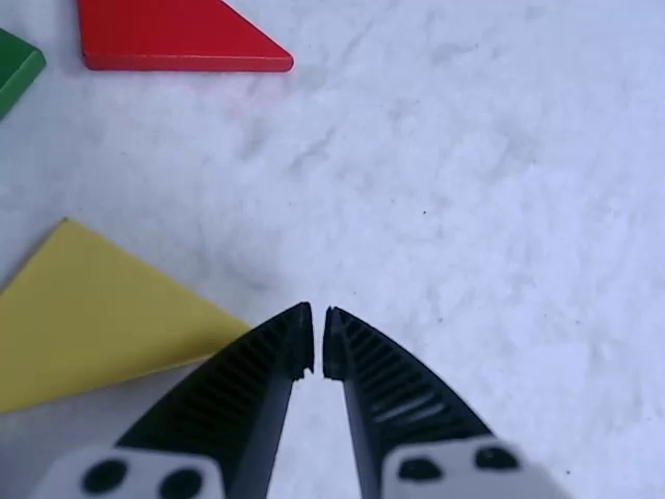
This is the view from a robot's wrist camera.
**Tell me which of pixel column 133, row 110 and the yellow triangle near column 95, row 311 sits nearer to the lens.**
The yellow triangle near column 95, row 311 is closest.

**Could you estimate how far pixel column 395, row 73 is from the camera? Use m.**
About 0.19 m from the camera.

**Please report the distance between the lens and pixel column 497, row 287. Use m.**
About 0.18 m from the camera.

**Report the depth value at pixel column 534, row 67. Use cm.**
21 cm, roughly.

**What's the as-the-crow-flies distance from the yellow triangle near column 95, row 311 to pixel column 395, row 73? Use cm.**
About 14 cm, straight-line.

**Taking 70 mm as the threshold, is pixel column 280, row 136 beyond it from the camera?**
Yes

